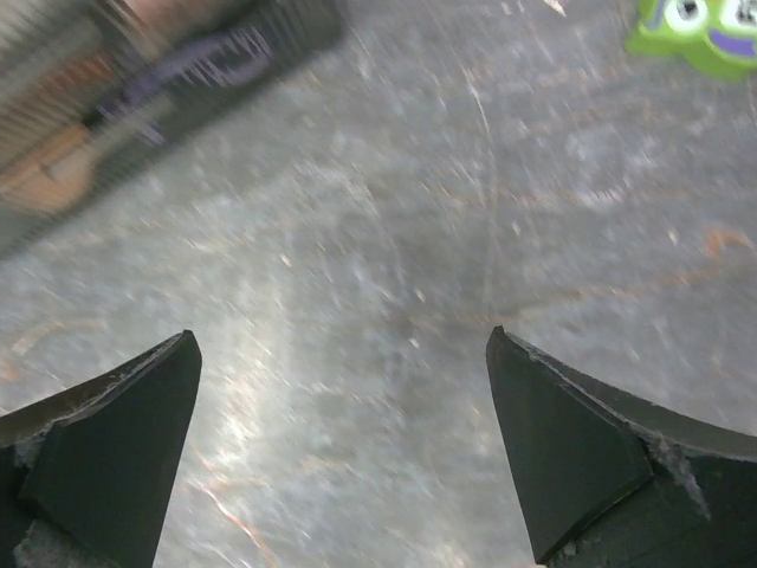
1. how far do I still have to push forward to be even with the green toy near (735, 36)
~14 cm.
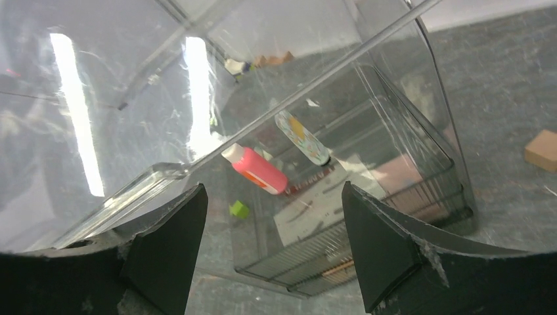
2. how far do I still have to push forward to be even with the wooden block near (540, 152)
~12 cm.
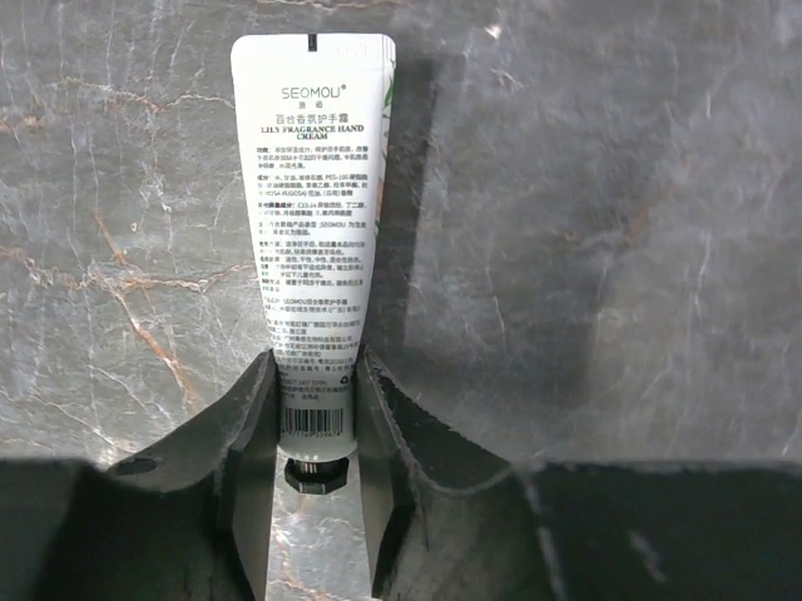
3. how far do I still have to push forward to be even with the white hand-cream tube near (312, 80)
~3 cm.
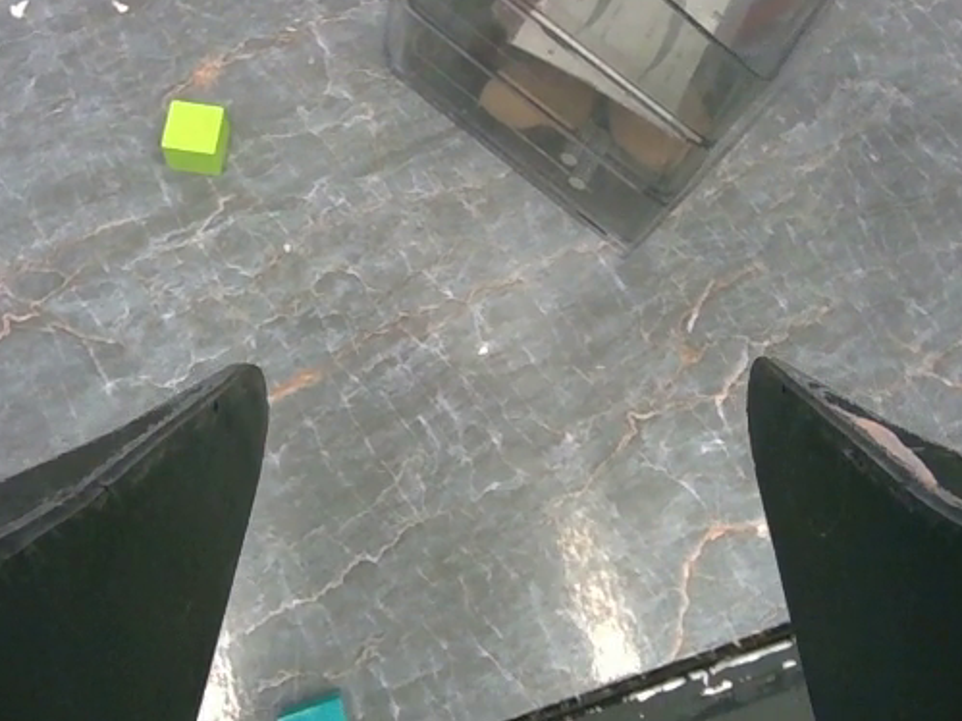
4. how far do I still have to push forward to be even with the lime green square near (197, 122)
~22 cm.
